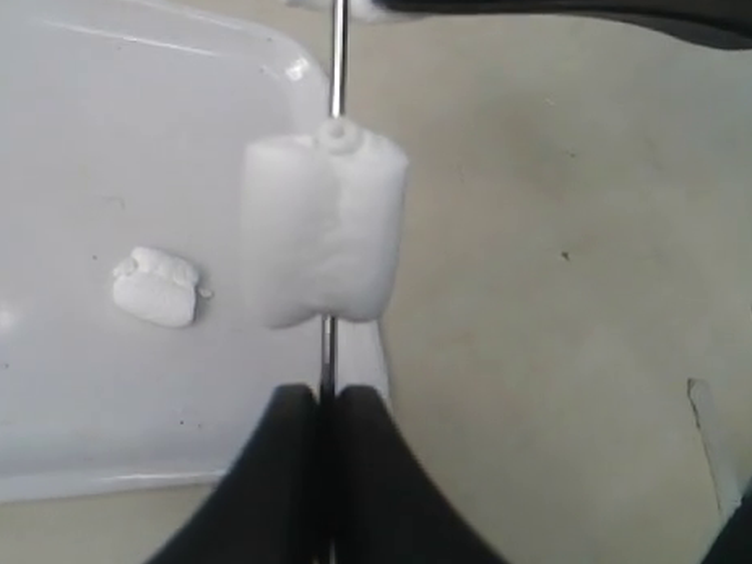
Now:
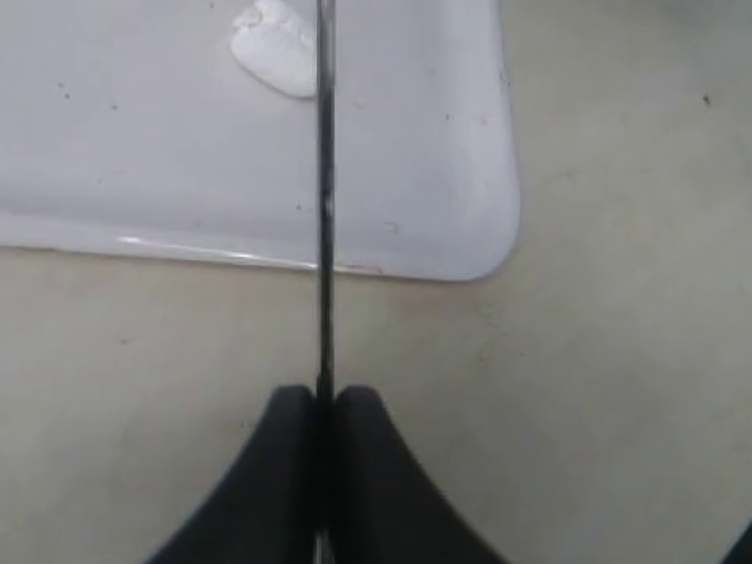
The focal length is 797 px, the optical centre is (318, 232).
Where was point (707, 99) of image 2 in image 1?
[566, 255]
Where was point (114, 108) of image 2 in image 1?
[9, 366]
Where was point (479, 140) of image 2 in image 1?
[349, 332]
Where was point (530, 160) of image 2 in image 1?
[399, 340]
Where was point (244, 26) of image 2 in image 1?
[121, 275]
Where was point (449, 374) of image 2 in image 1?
hidden
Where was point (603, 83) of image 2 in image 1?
[464, 257]
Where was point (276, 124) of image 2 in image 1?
[159, 352]
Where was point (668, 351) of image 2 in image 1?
[546, 497]
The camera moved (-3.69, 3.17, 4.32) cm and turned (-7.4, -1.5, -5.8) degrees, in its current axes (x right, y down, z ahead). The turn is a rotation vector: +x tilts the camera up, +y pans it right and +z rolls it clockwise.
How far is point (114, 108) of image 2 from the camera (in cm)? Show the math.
In image 1: (9, 366)
Lens distortion: small
Without the rotation = (9, 366) rotated by (7.4, 1.5, 5.8) degrees = (29, 231)
Shift in y = 231 - 108 = 123 px
Pixels from centre = 231 - 232 = -1 px
Depth = (focal length * move down - pixels from centre * move ahead) / shift = (797 * 3.17 - (-1) * 4.32) / 123 = (2526.49 - (-4.32)) / 123 = 2530.81 / 123 = 20.6 cm
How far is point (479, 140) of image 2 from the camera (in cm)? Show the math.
In image 1: (349, 332)
Lens distortion: small
Without the rotation = (349, 332) rotated by (7.4, 1.5, 5.8) degrees = (365, 232)
Shift in x = 365 - 479 = -114 px
Pixels from centre = 365 - 318 = 47 px
Depth = (focal length * move right - pixels from centre * move ahead) / shift = (797 * (-3.69) - 47 * 4.32) / (-114) = (-2940.93 - 203.04) / (-114) = -3143.97 / (-114) = 27.6 cm
